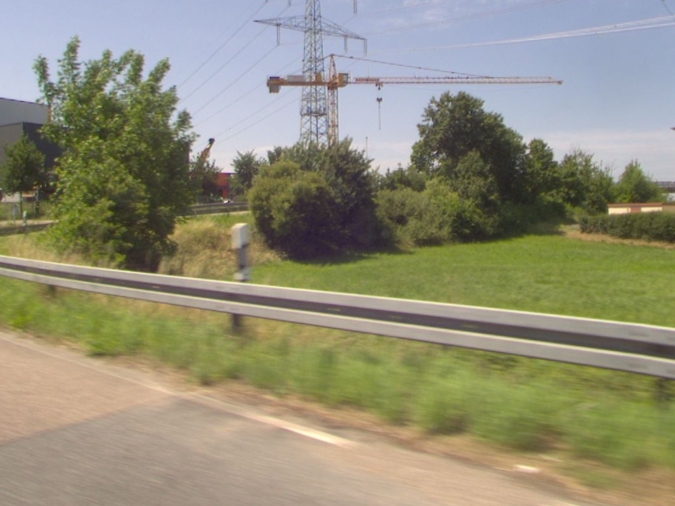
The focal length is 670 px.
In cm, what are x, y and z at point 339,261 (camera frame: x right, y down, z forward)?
(14, 51, 4327)

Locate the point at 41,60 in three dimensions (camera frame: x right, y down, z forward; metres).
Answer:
(-11.43, -7.11, 25.06)

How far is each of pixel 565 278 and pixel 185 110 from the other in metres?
19.4

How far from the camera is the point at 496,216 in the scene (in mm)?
63452

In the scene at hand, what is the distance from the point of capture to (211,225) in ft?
130

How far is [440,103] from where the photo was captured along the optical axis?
71919mm

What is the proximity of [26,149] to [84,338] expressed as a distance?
2237 inches

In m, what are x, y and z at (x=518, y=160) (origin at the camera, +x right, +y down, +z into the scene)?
(21.28, -10.49, 79.34)

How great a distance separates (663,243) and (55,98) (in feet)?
180

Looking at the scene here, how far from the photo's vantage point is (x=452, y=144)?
7034 cm

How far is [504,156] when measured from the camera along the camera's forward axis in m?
76.7

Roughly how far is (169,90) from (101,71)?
326 centimetres

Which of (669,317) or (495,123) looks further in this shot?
(495,123)

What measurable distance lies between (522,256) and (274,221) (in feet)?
65.2

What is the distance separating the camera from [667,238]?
202ft

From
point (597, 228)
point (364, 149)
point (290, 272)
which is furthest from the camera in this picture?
point (597, 228)

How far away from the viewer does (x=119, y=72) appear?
27.2m

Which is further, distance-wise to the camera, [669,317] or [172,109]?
[172,109]

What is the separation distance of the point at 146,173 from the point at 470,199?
44.3m

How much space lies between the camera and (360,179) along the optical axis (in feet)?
168

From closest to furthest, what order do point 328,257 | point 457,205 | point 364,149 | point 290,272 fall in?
point 290,272 < point 328,257 < point 364,149 < point 457,205

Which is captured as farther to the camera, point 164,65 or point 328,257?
point 328,257

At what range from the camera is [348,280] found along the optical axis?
1218 inches
